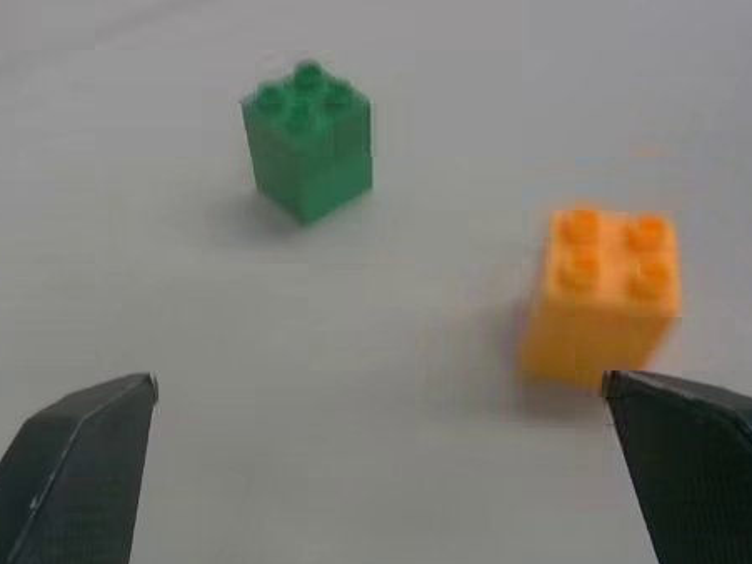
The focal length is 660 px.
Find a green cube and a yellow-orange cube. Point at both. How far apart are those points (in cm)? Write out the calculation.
Green cube: pixel (305, 119), depth ≈ 19.4 cm
Yellow-orange cube: pixel (606, 302), depth ≈ 14.8 cm
Difference across the image ≈ 8.9 cm
Depth difference = 19.4 − 14.8 = 4.6 cm
Total distance = √(difference across the image² + depth difference²) = √(8.9² + 4.6²) = 10.0 cm
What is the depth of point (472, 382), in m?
0.17
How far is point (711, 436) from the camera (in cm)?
7.4
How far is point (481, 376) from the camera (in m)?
0.17
